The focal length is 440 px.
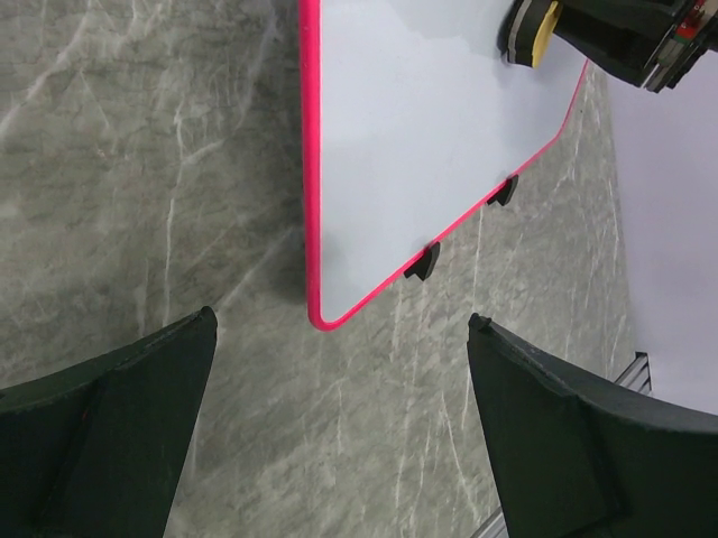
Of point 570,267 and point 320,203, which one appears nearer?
point 320,203

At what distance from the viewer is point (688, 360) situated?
73.4 centimetres

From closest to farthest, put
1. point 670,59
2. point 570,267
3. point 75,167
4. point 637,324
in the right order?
point 75,167
point 670,59
point 570,267
point 637,324

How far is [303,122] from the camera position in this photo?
0.173m

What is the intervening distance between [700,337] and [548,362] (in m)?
0.808

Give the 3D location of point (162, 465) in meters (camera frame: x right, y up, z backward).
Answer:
(-0.049, -0.049, -0.109)

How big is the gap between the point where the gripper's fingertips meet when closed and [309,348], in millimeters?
150

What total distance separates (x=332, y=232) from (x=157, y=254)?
0.310 ft

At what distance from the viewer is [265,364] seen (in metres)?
0.271

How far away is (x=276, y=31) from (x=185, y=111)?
0.089 m

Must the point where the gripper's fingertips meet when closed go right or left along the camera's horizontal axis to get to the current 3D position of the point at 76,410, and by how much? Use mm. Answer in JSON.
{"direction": "left", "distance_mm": 43}

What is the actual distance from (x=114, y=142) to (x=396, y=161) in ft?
0.474

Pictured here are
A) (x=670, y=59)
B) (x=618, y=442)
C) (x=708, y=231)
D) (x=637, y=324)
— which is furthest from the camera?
(x=637, y=324)

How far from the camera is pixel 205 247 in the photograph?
0.248 m

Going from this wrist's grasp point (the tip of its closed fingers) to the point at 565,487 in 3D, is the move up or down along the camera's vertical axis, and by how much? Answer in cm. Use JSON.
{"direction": "down", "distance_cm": 2.3}

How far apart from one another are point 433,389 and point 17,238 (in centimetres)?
30.8

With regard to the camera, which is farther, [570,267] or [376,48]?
[570,267]

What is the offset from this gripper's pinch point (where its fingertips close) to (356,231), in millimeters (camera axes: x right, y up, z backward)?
(5, 39, -86)

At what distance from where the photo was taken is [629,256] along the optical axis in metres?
0.759

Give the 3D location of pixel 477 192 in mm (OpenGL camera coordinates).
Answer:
(99, 66, -362)

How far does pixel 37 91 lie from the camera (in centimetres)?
19.8

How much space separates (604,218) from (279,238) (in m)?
0.576

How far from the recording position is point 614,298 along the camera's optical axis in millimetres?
682

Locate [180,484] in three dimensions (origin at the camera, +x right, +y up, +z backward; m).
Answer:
(-0.095, -0.115, -0.234)

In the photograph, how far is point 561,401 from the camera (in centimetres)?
8.3

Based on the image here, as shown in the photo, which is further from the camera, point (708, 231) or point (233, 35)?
point (708, 231)

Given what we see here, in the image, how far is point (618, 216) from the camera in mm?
707
